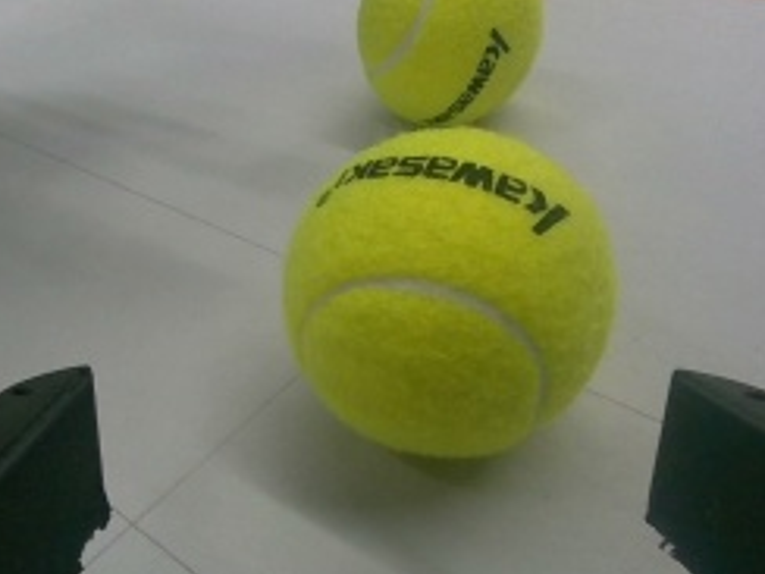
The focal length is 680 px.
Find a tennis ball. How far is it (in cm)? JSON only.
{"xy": [453, 283], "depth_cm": 11.2}
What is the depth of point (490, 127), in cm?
26.1
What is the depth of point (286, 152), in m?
0.261
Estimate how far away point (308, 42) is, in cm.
33.9
